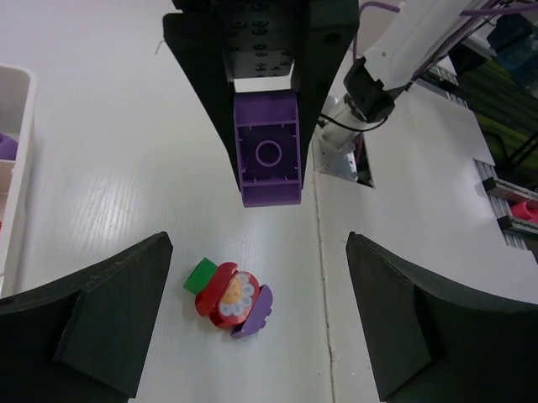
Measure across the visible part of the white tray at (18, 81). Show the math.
True size ≈ 18.7 cm
Edge pixels: (18, 67), (18, 266)
Size in the image = 266 - 67 = 199 px
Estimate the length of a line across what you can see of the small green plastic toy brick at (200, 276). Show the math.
True size ≈ 3.8 cm
Edge pixels: (191, 291), (210, 262)
Size in the image = √((210 - 191)² + (291 - 262)²) = 35 px
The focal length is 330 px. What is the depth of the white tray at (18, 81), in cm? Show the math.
Depth = focal length × true size / size in the image = 330 × 18.7 / 199 = 31.0 cm
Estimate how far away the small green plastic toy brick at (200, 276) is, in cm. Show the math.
Depth = focal length × true size / size in the image = 330 × 3.8 / 35 = 35.8 cm
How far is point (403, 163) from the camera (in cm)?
69.3
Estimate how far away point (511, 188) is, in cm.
82.2
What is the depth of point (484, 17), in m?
0.393
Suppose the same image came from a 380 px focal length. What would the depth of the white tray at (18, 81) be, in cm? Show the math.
Depth = focal length × true size / size in the image = 380 × 18.7 / 199 = 35.7 cm
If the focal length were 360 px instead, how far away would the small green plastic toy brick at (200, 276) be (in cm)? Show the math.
Depth = focal length × true size / size in the image = 360 × 3.8 / 35 = 39.1 cm
